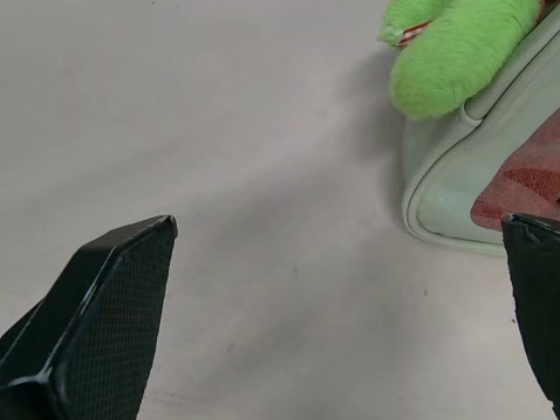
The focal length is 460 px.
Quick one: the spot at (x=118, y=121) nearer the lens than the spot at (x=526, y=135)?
No.
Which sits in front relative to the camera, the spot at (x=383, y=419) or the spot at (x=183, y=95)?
The spot at (x=383, y=419).
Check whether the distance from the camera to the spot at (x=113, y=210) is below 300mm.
Yes.
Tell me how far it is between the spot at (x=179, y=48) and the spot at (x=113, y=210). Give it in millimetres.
Roughly 96mm.
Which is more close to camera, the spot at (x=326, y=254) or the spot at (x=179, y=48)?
The spot at (x=326, y=254).
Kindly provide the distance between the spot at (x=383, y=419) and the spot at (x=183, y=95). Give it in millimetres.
Roughly 167mm.
